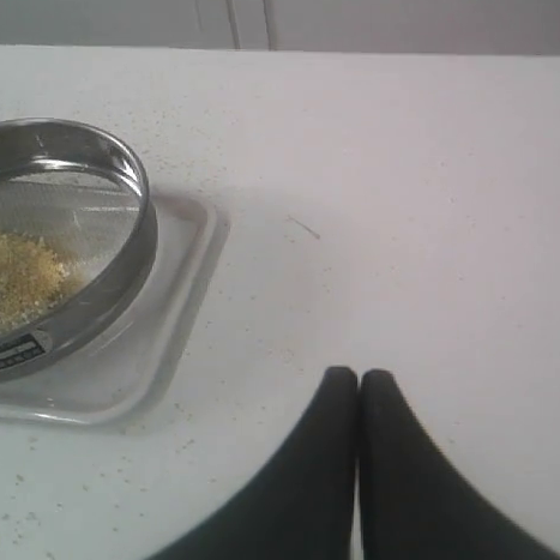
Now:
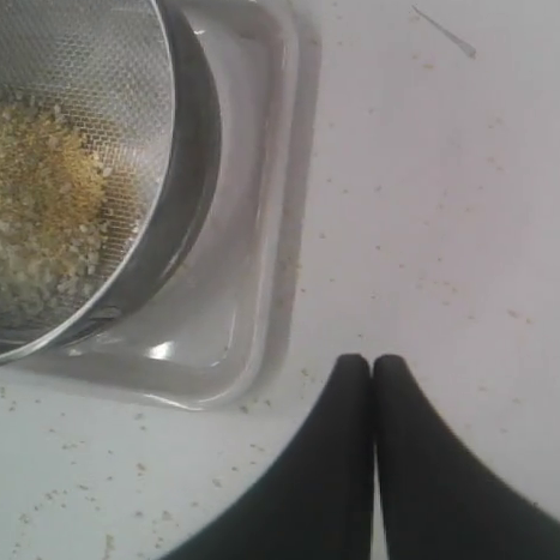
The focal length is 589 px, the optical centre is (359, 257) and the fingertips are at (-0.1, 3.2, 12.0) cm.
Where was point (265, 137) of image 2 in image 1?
[182, 266]
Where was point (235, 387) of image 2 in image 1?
[123, 405]
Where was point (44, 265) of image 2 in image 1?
out of view
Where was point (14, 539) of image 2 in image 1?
out of view
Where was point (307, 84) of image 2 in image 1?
[218, 243]
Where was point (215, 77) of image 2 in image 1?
[158, 230]
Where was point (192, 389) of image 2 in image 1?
[87, 407]
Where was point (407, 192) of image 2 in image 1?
[272, 298]
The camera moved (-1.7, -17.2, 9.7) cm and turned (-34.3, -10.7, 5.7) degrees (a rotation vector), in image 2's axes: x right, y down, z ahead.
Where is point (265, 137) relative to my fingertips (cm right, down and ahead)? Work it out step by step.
In image 1: (182, 266)
Lens distortion: small
With the camera's turn undone = (182, 266) rotated by (34.3, 10.7, -5.7) degrees = (261, -107)
Parallax in y = -107 - 137 = -244 px
Pixels from centre = -107 - 257 = -364 px
Depth = (focal length × move down - pixels from centre × move ahead) / parallax = (589 × (-17.2) - (-364) × 9.7) / (-244) = (-10130.8 - (-3530.8)) / (-244) = -6600 / (-244) = 27.0 cm
Right of the camera = (x - centre x) × depth / focal length = (265 - 359) × 27.0 / 589 = -4.3 cm
Down from the camera = (y - centre y) × depth / focal length = (137 - 257) × 27.0 / 589 = -5.5 cm
Offset = (right, down, depth) - fingertips = (-4.3, -5.5, 27.0) - (-0.1, 3.2, 12.0) = (-4.2, -8.7, 15.0) cm
Would closing now pinch that exact spot? no
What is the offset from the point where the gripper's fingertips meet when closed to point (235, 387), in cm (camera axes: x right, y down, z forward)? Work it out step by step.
In image 1: (123, 405)
Lens distortion: small
With the camera's turn undone = (123, 405) rotated by (34.3, 10.7, -5.7) degrees = (239, 59)
Parallax in y = 59 - 387 = -328 px
Pixels from centre = 59 - 257 = -198 px
Depth = (focal length × move down - pixels from centre × move ahead) / parallax = (589 × (-17.2) - (-198) × 9.7) / (-328) = (-10130.8 - (-1920.6)) / (-328) = -8210.2 / (-328) = 25.0 cm
Right of the camera = (x - centre x) × depth / focal length = (235 - 359) × 25.0 / 589 = -5.3 cm
Down from the camera = (y - centre y) × depth / focal length = (387 - 257) × 25.0 / 589 = 5.5 cm
Offset = (right, down, depth) - fingertips = (-5.3, 5.5, 25.0) - (-0.1, 3.2, 12.0) = (-5.2, 2.3, 13.0) cm
Would closing now pinch that exact spot? no
